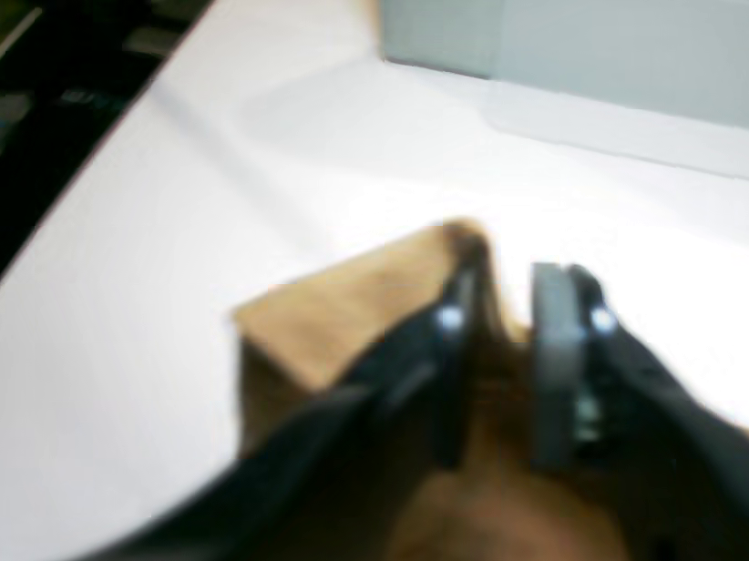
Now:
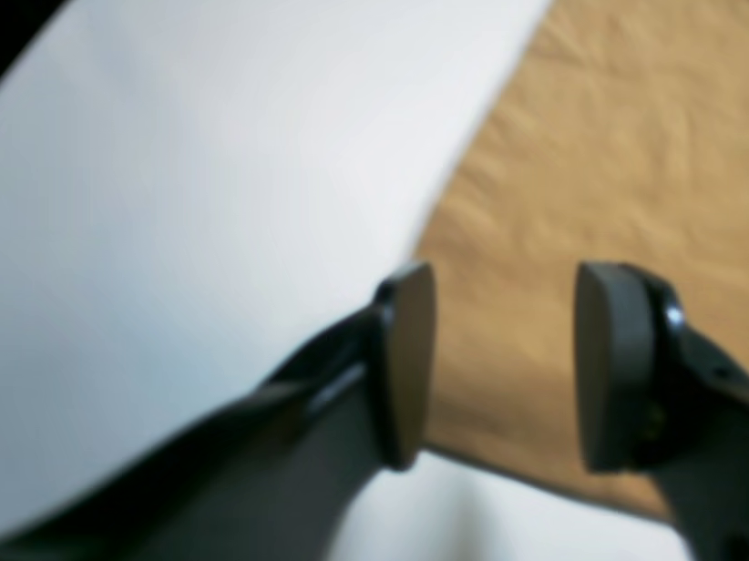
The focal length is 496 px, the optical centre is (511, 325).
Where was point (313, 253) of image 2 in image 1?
out of view
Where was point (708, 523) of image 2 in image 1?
on the gripper
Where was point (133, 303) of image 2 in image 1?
out of view
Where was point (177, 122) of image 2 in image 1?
out of view
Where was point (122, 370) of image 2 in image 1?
out of view
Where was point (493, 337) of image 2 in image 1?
out of view
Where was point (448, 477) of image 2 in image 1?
out of view
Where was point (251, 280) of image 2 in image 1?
out of view
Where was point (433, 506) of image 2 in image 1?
out of view
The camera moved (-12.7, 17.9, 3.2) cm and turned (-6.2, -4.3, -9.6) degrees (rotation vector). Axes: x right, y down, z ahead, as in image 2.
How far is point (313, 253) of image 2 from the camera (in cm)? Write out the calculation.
Match in image 1: out of view, so can't triangulate
Estimated depth: about 20.8 cm
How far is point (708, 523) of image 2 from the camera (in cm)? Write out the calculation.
Match in image 1: it moves with the camera, so can't triangulate
Estimated depth: about 8.1 cm
